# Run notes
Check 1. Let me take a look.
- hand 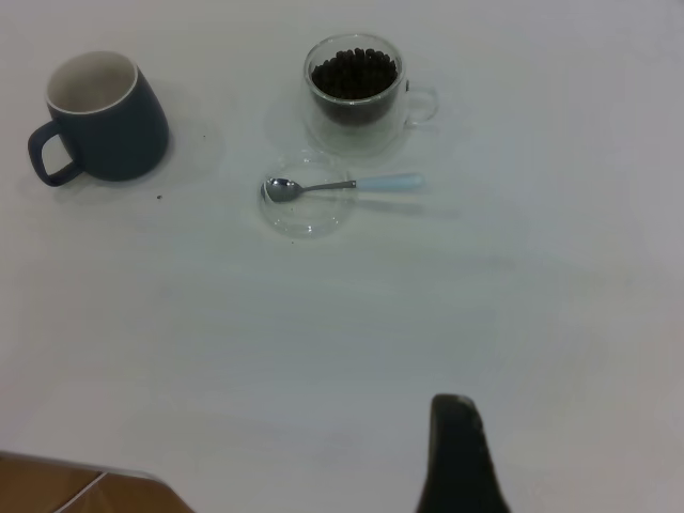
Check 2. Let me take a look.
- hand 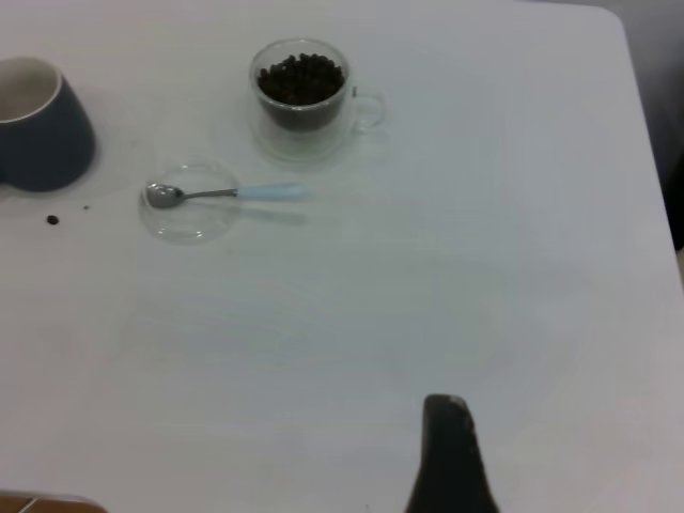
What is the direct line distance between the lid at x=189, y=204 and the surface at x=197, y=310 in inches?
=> ~4.2 in
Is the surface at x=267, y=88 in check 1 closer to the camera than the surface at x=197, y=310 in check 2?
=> nope
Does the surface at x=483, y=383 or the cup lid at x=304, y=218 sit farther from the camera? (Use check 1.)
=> the cup lid at x=304, y=218
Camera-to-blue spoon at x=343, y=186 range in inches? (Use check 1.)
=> ~23.1 in
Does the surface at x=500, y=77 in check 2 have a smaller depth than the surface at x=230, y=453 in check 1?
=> nope
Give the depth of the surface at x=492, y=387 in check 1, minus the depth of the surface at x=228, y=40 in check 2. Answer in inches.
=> -8.0 in
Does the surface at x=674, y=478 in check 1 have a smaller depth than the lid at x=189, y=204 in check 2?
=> yep
